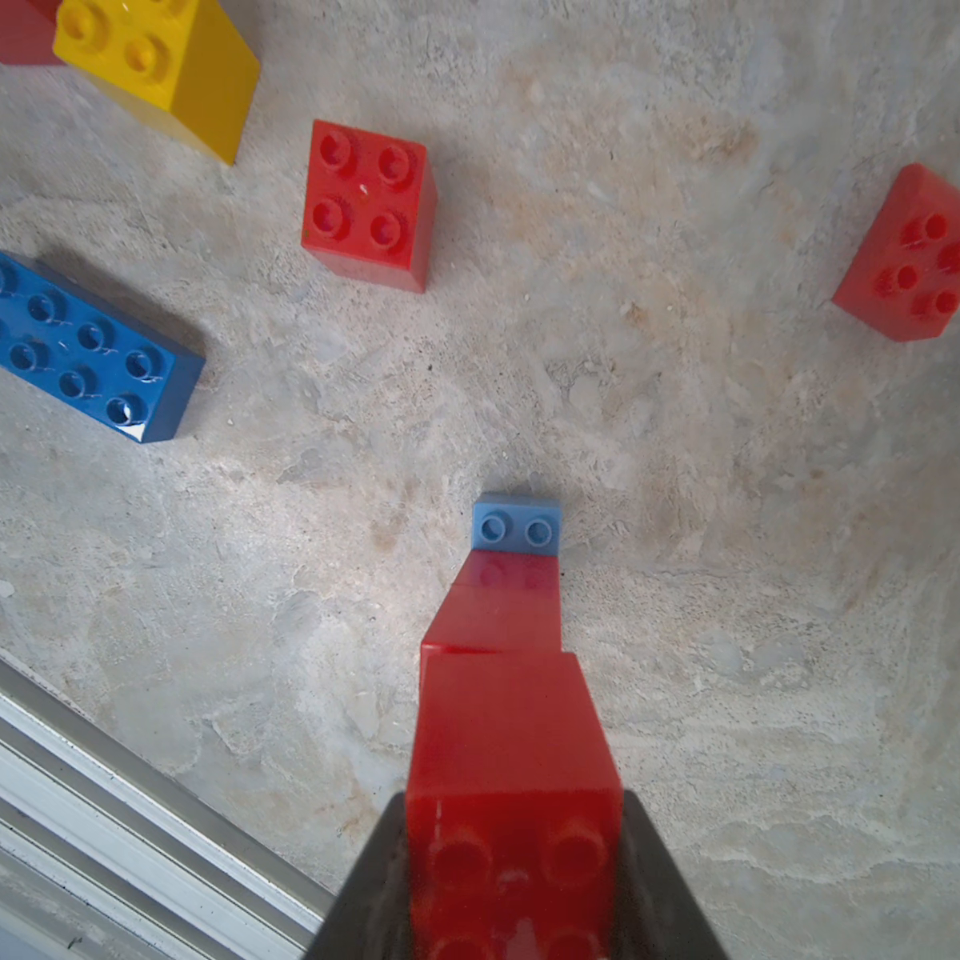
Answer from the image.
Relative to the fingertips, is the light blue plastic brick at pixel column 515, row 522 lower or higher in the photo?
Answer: higher
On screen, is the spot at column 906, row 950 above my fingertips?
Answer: no
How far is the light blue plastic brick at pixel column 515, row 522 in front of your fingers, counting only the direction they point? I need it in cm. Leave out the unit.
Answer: 10.7
